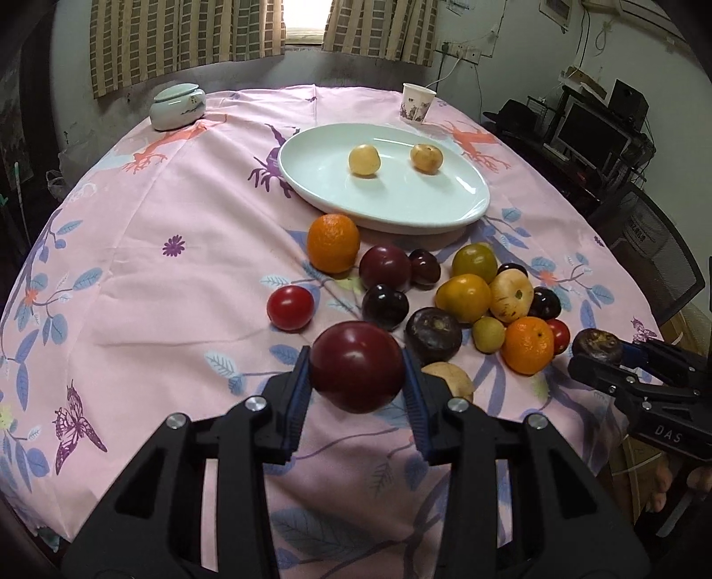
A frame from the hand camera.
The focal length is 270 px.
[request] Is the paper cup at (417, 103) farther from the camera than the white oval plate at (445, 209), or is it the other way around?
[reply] paper cup
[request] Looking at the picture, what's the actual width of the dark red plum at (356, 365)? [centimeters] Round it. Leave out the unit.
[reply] 4
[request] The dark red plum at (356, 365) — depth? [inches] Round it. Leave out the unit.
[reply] 4
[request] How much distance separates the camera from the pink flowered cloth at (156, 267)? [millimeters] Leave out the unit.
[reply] 199
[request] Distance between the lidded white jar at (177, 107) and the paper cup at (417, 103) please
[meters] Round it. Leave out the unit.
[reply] 0.50
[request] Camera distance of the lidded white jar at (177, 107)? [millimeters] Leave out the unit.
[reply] 386
